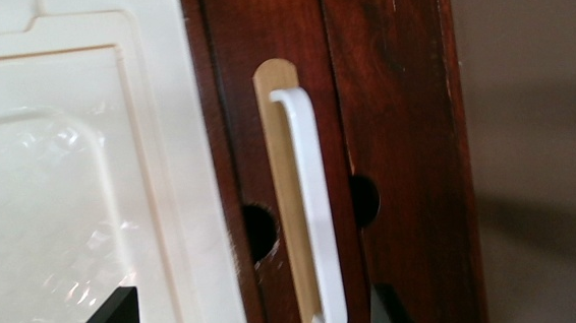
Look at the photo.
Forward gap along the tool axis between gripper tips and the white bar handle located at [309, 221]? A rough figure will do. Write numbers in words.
three inches
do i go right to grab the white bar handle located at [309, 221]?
yes
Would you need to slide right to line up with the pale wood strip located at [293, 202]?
yes
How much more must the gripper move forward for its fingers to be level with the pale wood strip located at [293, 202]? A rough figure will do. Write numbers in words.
four inches
